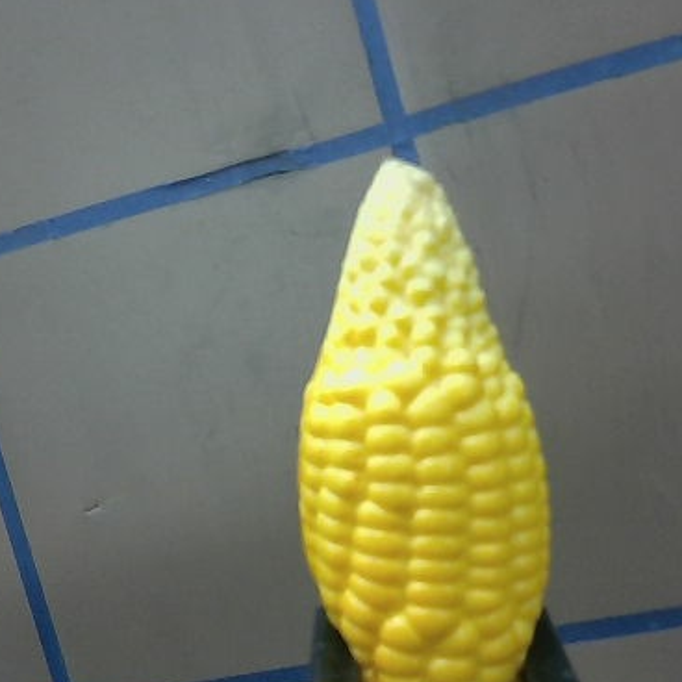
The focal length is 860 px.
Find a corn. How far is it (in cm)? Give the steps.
Pixel: (421, 458)
Opposite edges: (299, 476), (545, 476)
Span in pixels = 545 - 299 = 246 px
Physical span ≈ 3.9 cm
Distance from the camera = focal length · physical span / span in pixels = 860 · 3.9 / 246 = 13.6 cm
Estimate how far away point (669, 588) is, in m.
0.380
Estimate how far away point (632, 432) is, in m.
0.374
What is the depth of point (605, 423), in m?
0.376
